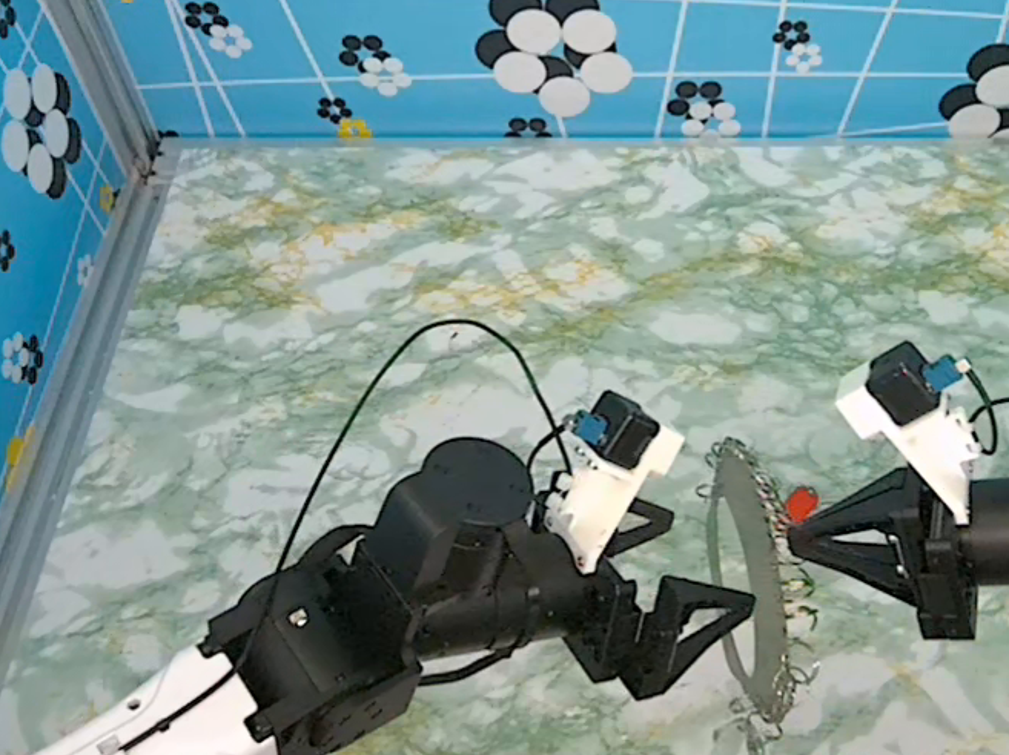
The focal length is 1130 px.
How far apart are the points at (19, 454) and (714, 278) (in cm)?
67.3
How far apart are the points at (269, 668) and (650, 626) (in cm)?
19.7
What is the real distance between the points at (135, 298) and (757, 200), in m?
0.63
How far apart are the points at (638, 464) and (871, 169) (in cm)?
67.5
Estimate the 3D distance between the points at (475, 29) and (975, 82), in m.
0.53
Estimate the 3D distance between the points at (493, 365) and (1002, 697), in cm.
50.5
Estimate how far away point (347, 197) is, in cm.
118.3
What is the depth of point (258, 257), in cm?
113.2
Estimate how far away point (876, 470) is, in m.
0.98
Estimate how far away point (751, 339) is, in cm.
106.7
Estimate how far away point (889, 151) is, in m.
1.22
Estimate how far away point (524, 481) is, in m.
0.56
